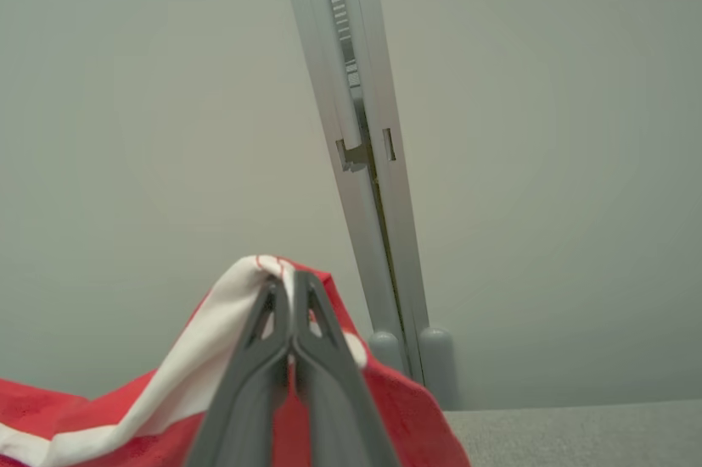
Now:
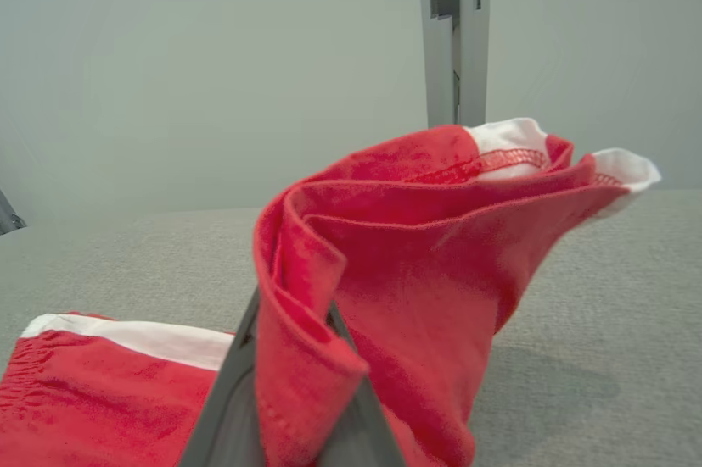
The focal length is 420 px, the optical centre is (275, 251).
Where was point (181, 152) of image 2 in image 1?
[96, 307]
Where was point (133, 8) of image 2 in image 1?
[26, 168]
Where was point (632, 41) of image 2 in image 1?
[568, 186]
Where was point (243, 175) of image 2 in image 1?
[167, 329]
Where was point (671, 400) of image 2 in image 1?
out of view
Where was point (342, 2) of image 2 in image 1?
[246, 158]
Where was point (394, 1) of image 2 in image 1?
[302, 156]
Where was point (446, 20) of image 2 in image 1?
[362, 172]
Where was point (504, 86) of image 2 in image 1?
[435, 235]
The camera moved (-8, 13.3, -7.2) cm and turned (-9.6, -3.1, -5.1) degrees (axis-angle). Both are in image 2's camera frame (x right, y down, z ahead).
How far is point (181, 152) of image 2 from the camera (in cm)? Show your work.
In image 1: (96, 307)
Lens distortion: small
Without the rotation = (96, 307) rotated by (9.6, 3.1, 5.1) degrees = (122, 221)
Shift in y = 221 − 152 = 69 px
Pixels from centre = 221 − 251 = -30 px
Depth = (focal length × move down − pixels from centre × move ahead) ÷ shift = (420 × 13.3 − (-30) × (-7.2)) ÷ 69 = (5586 − 216) ÷ 69 = 5370 ÷ 69 = 77.8 cm
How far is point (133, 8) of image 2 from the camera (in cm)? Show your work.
In image 1: (26, 168)
Lens distortion: small
Without the rotation = (26, 168) rotated by (9.6, 3.1, 5.1) degrees = (55, 74)
Shift in x = 55 − 133 = -78 px
Pixels from centre = 55 − 275 = -220 px
Depth = (focal length × move right − pixels from centre × move ahead) ÷ shift = (420 × (-8) − (-220) × (-7.2)) ÷ (-78) = (-3360 − 1584) ÷ (-78) = -4944 ÷ (-78) = 63.4 cm
